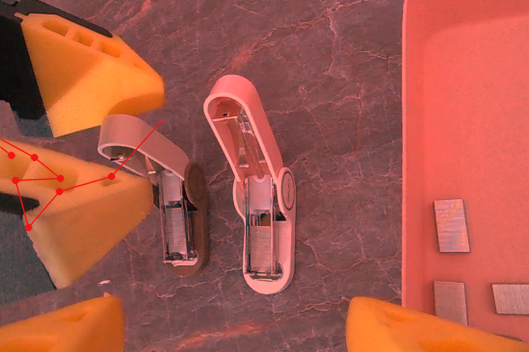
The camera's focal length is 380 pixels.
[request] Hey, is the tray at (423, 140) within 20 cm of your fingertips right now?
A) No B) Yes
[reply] B) Yes
